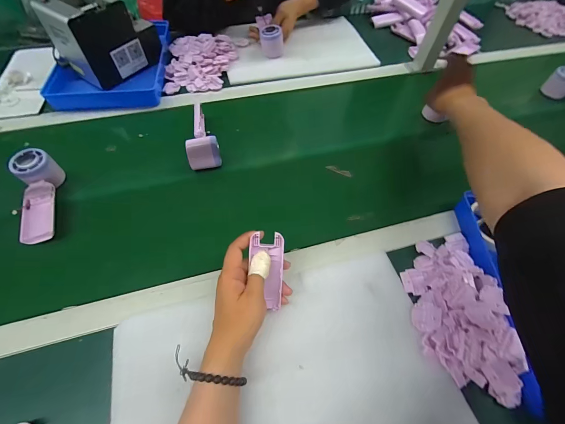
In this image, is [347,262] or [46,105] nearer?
[347,262]

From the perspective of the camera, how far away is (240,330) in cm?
30.6

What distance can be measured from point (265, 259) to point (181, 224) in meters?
0.34

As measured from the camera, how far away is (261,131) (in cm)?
70.2

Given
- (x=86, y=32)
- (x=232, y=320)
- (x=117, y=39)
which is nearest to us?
(x=232, y=320)

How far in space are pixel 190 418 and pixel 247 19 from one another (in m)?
0.97

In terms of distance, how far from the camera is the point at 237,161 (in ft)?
2.27

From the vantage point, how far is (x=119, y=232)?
1.613 ft

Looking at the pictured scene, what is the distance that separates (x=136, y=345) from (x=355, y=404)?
279 mm

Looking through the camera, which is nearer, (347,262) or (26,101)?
(347,262)

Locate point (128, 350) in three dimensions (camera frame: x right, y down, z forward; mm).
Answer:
(-192, 173, 347)

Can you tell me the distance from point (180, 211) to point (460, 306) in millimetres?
535

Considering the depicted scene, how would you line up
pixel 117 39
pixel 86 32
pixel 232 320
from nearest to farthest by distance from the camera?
pixel 232 320, pixel 86 32, pixel 117 39

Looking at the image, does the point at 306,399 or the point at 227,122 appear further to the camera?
the point at 227,122

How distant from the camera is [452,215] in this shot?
0.49 meters

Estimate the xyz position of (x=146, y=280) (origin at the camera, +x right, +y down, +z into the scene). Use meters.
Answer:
(-0.259, 0.131, 0.529)

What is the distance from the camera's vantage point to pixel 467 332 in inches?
13.34

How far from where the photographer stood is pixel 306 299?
39.1 centimetres

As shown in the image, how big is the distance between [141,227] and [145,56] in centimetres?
42.3

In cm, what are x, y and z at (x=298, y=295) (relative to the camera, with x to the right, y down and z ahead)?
(2.3, 11.9, 39.4)

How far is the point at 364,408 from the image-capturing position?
0.33m

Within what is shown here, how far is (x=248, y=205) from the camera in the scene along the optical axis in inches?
27.88

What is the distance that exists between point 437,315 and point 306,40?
738 millimetres
